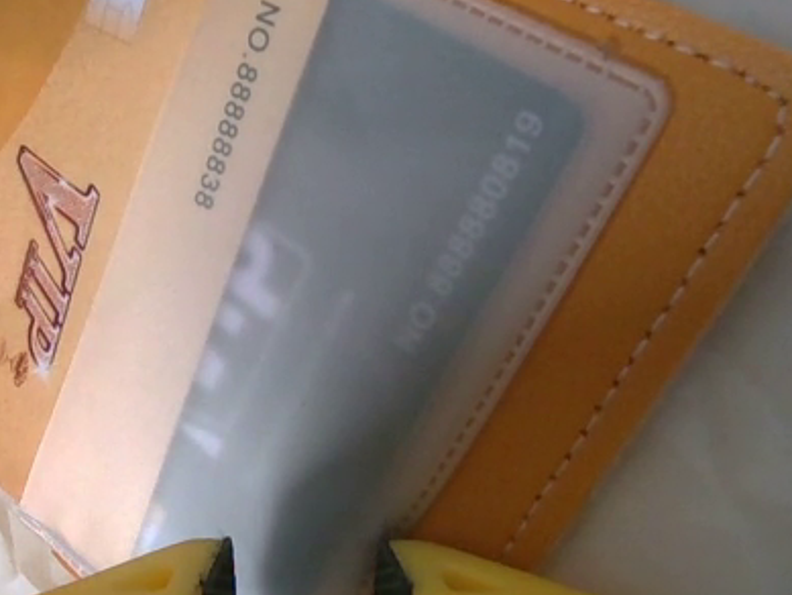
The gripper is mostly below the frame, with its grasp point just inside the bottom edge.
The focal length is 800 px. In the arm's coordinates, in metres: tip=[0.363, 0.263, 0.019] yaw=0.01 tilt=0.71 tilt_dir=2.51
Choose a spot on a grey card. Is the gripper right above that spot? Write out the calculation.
Grey card: pixel (448, 225)
Spot straight below the gripper: (315, 576)
Offset right in the image ~ 0.016 m
Offset up in the image ~ 0.042 m
Image right, in the arm's axes = (cos(yaw), sin(yaw)) = (cos(0.01), sin(0.01)) = (1.000, 0.010)
Image up, in the arm's axes = (-sin(yaw), cos(yaw)) = (-0.010, 1.000)
Move = offset right * image right + offset up * image up = 0.016 * (1.000, 0.010) + 0.042 * (-0.010, 1.000) = (0.016, 0.042) m
Target = tip + move = (0.363, 0.263) + (0.016, 0.042) = (0.379, 0.305) m
Length of the move = sqrt(0.016**2 + 0.042**2) = 0.045 m
Lined up (within 0.02 m)? 0.045 >= 0.02, so no
